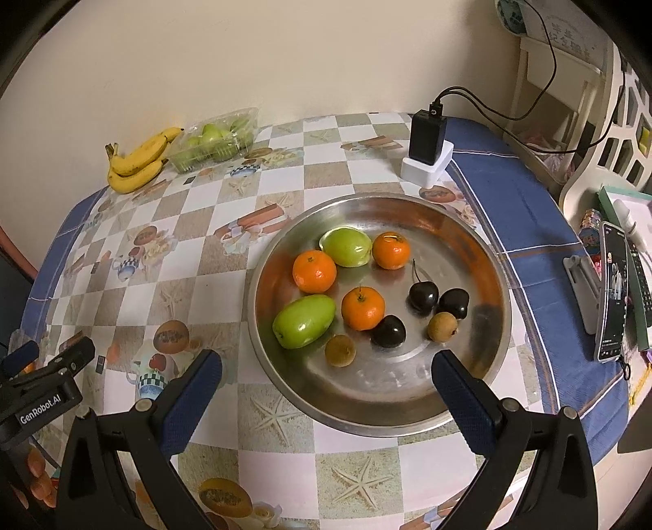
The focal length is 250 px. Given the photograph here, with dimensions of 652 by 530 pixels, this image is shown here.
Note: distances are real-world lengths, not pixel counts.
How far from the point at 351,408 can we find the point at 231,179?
0.359 meters

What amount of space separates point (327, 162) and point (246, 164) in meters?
0.139

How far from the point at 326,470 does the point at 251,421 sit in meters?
0.075

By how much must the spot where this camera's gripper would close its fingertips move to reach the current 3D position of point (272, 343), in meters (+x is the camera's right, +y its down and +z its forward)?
(-0.044, 0.015, 0.069)

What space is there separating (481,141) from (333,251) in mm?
426

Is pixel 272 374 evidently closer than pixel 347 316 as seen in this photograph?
Yes

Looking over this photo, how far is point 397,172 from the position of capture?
0.329 metres

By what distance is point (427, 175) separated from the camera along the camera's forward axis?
289mm

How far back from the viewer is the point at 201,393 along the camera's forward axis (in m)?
0.082

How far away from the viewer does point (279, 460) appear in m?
0.163

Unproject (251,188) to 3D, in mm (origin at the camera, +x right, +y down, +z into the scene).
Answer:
(-108, -135, 338)

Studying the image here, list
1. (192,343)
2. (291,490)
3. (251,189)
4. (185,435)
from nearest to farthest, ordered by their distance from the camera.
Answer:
(185,435) < (291,490) < (192,343) < (251,189)

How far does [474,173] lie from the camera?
318 millimetres

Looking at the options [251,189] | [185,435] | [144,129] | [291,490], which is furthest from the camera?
[144,129]

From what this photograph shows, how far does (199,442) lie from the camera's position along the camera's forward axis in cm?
17.1

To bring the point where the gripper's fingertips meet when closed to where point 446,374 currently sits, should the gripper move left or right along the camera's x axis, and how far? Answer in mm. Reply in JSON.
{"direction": "right", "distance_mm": 49}

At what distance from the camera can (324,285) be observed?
0.223m

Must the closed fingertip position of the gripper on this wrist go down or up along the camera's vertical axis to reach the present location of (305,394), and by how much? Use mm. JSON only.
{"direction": "down", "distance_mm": 46}

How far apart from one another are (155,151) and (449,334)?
1.977ft

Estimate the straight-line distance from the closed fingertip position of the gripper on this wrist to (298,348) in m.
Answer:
0.086

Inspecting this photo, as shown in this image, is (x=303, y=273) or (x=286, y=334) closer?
(x=286, y=334)

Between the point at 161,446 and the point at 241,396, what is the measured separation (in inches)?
6.08

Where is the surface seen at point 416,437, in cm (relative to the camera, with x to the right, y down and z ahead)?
(7.3, 12.6, 16.2)

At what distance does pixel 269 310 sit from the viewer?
0.216m

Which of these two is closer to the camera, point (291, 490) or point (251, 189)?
point (291, 490)

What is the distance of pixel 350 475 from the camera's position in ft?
0.495

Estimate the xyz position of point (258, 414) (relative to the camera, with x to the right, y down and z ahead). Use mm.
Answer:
(-57, 114, 185)
